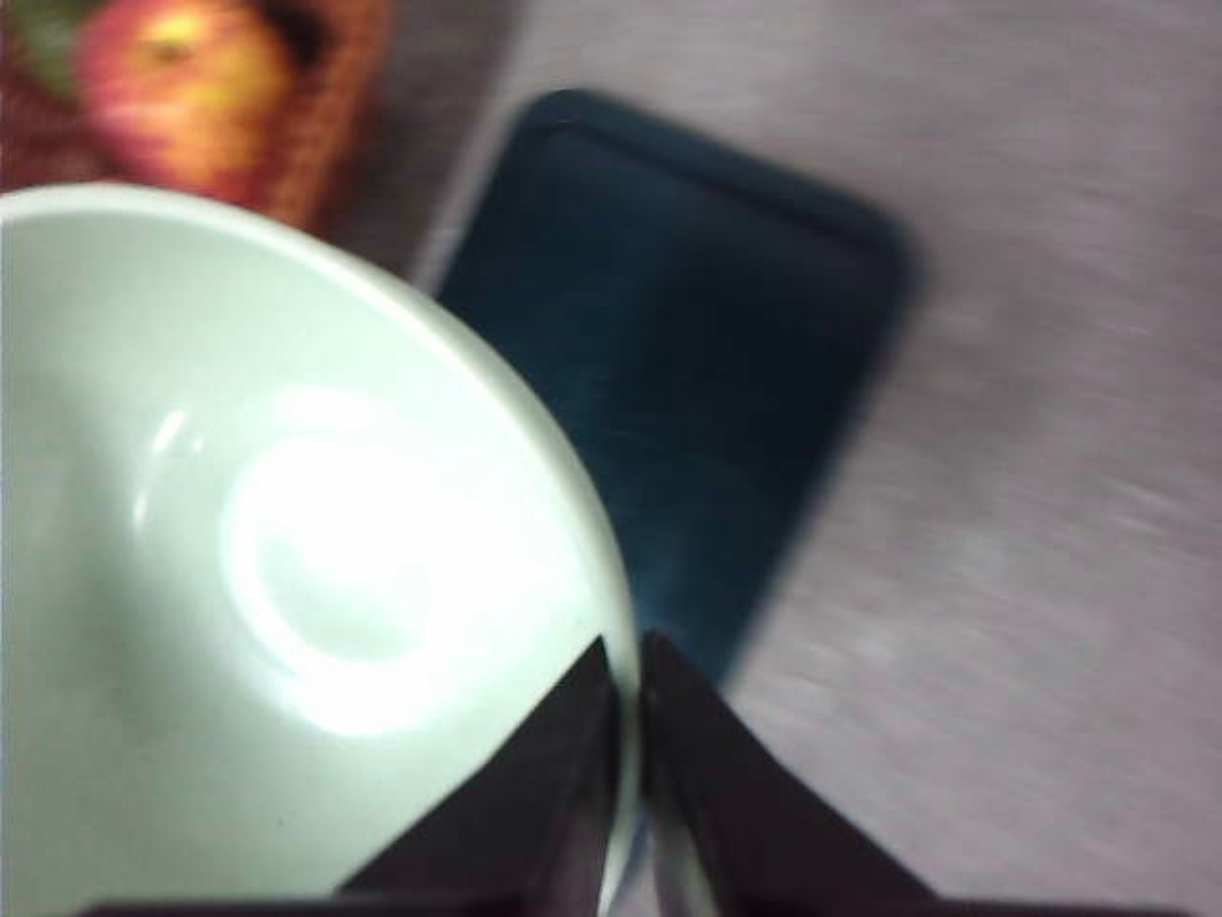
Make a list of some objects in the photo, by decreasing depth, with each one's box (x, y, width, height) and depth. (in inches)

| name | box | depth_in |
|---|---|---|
| dark blue tray | [439, 92, 472, 588] | 12.0 |
| red yellow apple | [76, 0, 218, 206] | 11.0 |
| brown basket | [0, 0, 393, 231] | 11.0 |

